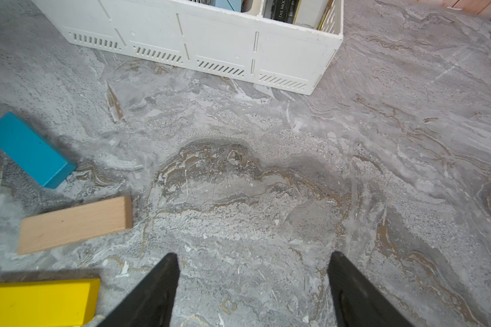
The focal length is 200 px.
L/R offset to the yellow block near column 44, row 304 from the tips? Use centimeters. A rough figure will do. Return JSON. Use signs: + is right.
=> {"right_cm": -18}
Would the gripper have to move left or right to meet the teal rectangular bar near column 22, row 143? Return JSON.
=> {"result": "left"}
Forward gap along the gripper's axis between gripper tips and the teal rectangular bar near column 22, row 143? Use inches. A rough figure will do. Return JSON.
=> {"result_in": 5}
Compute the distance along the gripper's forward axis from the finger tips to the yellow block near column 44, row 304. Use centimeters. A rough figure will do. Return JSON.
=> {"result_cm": 4}
